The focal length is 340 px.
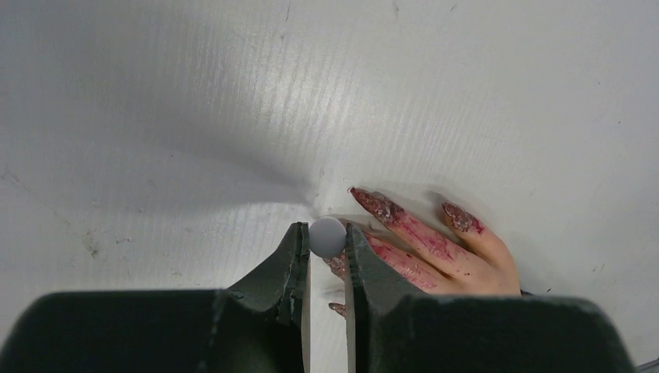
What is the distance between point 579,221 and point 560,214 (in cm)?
3.5

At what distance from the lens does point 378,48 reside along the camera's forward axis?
0.499 ft

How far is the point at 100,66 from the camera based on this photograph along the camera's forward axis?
4.54 inches

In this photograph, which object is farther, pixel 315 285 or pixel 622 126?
pixel 622 126

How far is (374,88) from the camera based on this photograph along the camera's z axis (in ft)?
0.525

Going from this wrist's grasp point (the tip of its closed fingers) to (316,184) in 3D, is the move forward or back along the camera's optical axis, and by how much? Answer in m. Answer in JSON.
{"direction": "forward", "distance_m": 0.021}

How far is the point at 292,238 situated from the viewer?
0.397ft

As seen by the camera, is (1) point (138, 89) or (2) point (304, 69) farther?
(2) point (304, 69)

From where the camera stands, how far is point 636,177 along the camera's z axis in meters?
0.302

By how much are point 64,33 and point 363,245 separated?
119 millimetres

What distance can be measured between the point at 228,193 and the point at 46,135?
0.068 m

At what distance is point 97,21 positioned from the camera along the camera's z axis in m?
0.110

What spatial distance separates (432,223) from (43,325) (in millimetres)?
205

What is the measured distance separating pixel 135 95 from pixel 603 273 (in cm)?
46.1

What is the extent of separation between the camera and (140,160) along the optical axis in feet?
0.437

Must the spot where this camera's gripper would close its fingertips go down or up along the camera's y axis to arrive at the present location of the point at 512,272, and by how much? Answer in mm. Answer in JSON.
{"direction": "down", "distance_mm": 39}

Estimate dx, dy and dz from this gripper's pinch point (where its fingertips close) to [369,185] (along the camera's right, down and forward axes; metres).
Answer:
(0.021, -0.021, 0.035)

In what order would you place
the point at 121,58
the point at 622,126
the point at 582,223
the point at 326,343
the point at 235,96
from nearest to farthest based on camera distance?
the point at 121,58
the point at 235,96
the point at 326,343
the point at 622,126
the point at 582,223

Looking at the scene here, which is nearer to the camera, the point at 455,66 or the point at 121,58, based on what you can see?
the point at 121,58

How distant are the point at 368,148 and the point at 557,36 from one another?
0.430ft

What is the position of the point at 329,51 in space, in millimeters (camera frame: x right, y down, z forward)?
(-2, -59, 144)

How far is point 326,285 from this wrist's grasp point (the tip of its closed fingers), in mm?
66

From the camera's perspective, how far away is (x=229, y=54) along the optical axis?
0.425ft

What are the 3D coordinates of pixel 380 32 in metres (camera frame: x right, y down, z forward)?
(0.021, -0.070, 0.149)

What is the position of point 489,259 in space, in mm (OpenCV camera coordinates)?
(102, 46, 222)

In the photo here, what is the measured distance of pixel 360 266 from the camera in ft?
0.306

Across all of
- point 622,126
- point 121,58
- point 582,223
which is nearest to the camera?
point 121,58
